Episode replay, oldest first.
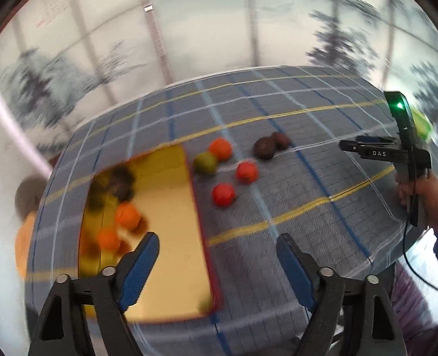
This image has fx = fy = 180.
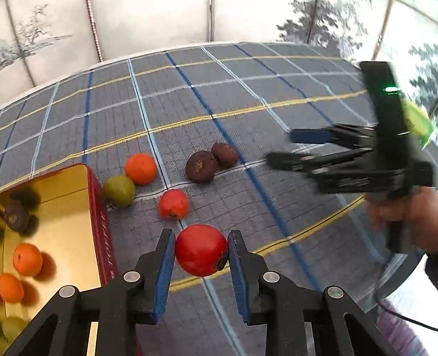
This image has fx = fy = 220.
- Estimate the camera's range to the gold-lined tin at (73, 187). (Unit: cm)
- approx. 22.8 cm
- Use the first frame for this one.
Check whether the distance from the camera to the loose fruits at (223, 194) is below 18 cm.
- no
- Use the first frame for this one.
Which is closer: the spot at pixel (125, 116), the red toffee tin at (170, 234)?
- the red toffee tin at (170, 234)
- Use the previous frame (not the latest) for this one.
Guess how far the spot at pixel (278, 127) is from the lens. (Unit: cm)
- approx. 34.0 cm
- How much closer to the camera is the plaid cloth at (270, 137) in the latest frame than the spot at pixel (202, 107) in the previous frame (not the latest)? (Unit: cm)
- 10.6 cm
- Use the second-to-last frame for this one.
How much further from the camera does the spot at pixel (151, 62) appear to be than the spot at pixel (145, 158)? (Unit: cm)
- approx. 50.9 cm
